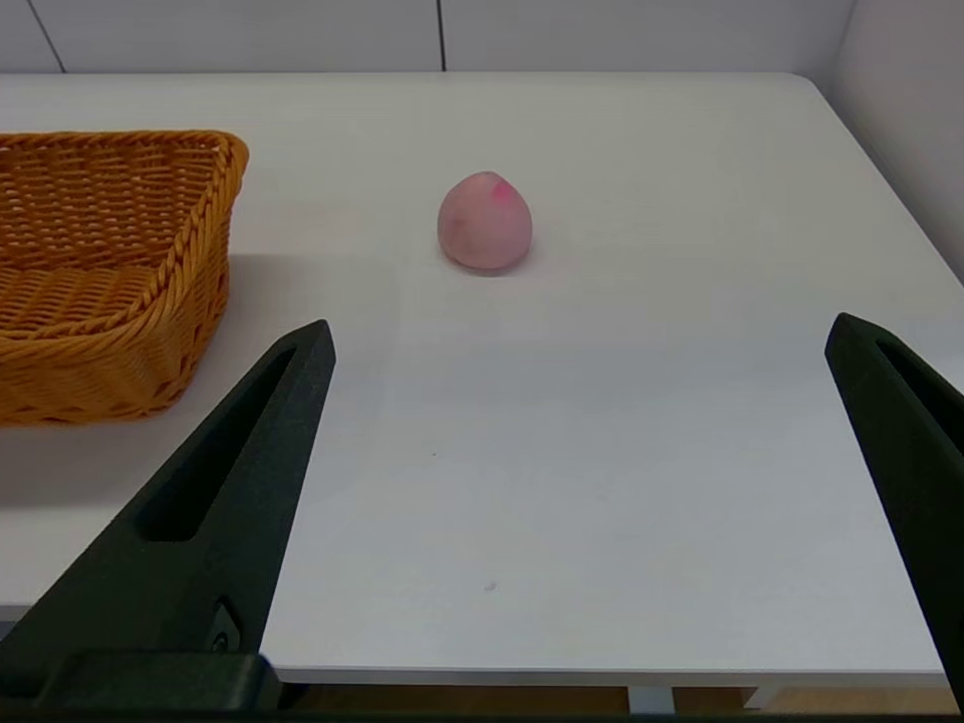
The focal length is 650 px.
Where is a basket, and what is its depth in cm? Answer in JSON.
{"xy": [46, 271], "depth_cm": 39.9}
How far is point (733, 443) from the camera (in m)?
0.312
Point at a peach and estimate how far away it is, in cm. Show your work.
Pixel: (483, 222)
Edges: (485, 172), (485, 274)
Apparent size = 274 - 172 = 102 px
Physical size ≈ 6.5 cm
Distance = focal length · physical size / apparent size = 650 · 6.5 / 102 = 41.4 cm
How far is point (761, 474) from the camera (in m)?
0.298
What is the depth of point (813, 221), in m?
0.453
